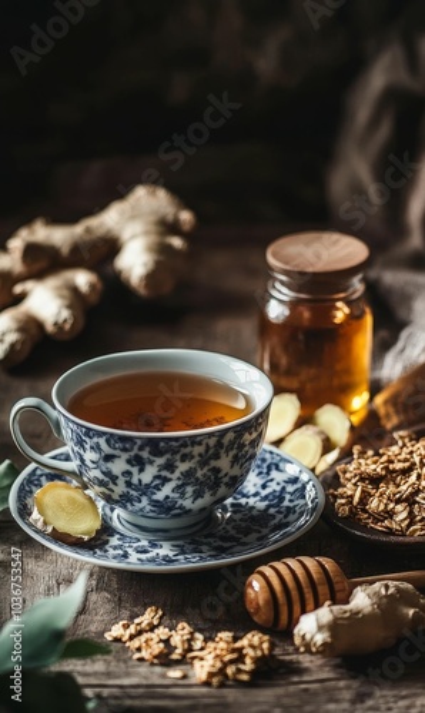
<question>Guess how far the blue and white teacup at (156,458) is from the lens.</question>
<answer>78 centimeters</answer>
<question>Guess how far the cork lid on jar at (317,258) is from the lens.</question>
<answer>96 centimeters</answer>
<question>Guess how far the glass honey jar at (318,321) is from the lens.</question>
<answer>95 centimeters</answer>
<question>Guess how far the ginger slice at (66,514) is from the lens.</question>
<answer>81 centimeters</answer>
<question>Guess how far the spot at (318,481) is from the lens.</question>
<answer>84 centimeters</answer>
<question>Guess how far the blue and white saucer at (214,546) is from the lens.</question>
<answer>81 centimeters</answer>
